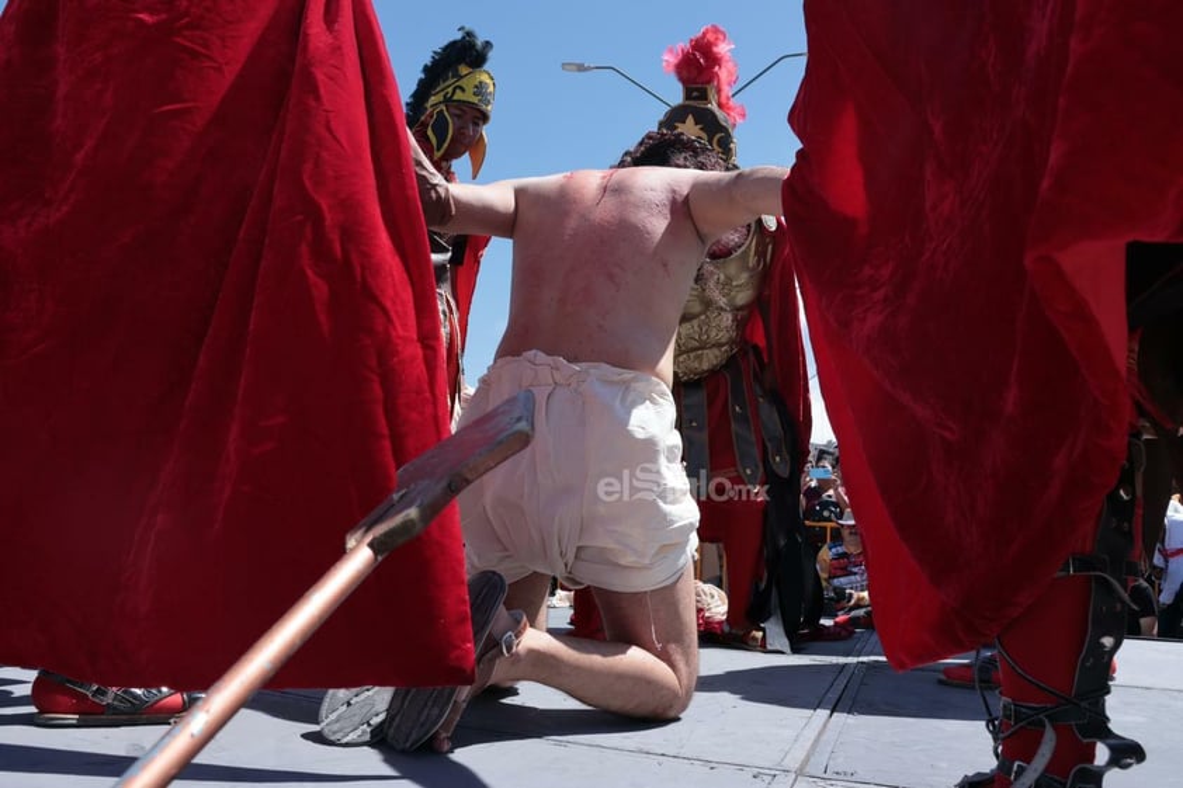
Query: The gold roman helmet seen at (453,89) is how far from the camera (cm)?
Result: 468.2 centimetres.
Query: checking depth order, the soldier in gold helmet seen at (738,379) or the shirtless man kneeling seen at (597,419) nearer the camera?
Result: The shirtless man kneeling.
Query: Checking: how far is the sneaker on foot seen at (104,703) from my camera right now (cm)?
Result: 310.1 centimetres.
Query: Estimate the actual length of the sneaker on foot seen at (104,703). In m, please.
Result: 0.307 metres.
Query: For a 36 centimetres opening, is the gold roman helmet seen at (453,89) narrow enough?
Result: Yes.
